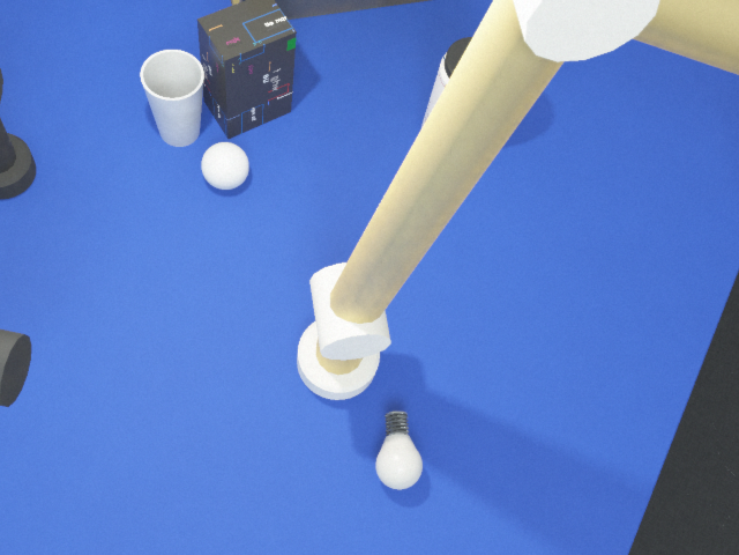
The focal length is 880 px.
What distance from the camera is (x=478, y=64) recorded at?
0.515 m

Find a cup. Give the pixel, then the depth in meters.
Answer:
[174,82], 1.065 meters

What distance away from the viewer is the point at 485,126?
0.547 meters

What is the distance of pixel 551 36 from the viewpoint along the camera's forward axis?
45.3 cm

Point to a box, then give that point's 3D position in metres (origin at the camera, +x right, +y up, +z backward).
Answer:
(247, 64), at (-0.138, 0.241, -0.999)

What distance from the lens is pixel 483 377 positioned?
1.021 metres

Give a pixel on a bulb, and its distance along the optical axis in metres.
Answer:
(398, 454), 0.921 metres

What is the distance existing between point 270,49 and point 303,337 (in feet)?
1.074

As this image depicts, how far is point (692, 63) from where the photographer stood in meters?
1.259

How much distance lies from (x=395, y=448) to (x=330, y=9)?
0.613 m

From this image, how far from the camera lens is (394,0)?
1.216m

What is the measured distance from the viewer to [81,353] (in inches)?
38.44

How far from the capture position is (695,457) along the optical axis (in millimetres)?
1783

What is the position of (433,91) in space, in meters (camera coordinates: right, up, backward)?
(0.078, 0.226, -1.070)

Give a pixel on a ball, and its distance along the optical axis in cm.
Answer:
(225, 165), 103.5 cm

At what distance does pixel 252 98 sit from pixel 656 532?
1191 mm

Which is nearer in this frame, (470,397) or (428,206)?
(428,206)

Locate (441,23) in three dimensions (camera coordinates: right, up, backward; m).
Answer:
(0.101, 0.356, -1.232)

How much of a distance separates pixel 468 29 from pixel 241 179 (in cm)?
41.3
